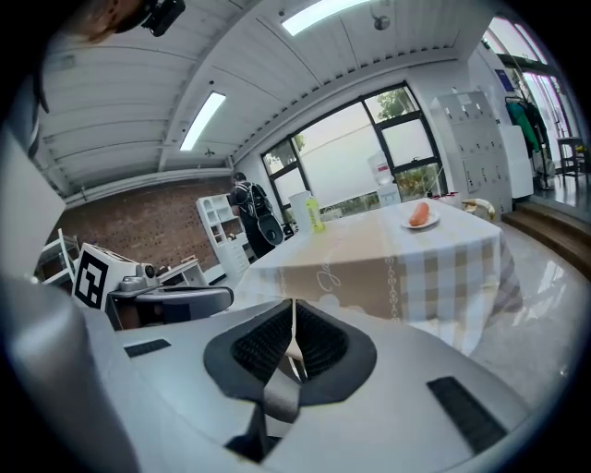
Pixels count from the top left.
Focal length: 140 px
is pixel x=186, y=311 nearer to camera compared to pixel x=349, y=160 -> yes
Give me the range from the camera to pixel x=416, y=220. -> Somewhere near 1.1 feet.
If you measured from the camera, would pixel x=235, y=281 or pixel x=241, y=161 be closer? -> Pretty sure it's pixel x=235, y=281.
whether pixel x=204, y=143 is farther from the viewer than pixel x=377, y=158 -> yes
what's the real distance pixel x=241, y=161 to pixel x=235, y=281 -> I get 10.1 feet.
